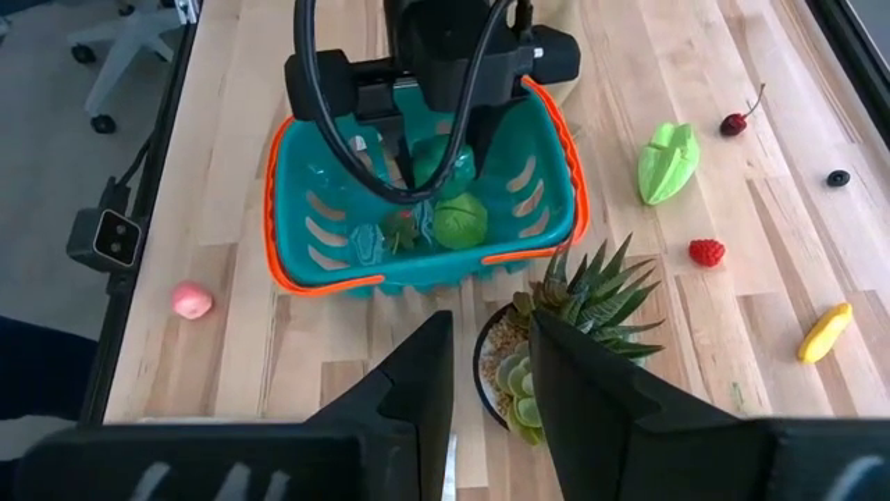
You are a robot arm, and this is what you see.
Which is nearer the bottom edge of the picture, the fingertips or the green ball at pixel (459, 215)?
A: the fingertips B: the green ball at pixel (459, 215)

A

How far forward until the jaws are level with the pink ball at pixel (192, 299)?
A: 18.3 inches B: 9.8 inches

B

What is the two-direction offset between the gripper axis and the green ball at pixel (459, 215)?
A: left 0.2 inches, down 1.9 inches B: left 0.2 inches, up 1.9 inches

A

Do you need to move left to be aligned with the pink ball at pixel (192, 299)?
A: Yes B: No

A

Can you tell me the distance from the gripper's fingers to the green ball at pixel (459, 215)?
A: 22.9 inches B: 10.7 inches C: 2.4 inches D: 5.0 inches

B

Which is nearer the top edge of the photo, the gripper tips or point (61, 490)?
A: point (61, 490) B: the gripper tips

B

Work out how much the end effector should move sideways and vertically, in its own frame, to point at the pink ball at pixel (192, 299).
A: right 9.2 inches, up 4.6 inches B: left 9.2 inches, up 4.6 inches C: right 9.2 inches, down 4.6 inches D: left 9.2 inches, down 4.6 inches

D

